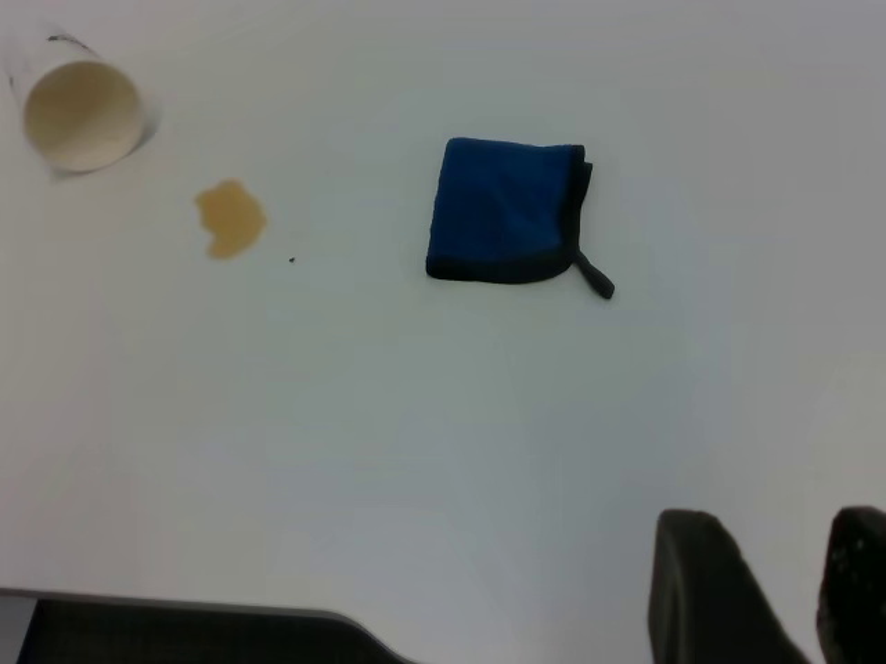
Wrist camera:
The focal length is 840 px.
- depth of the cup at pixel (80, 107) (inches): 24.7
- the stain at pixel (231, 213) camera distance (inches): 24.4
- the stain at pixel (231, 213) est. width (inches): 1.7
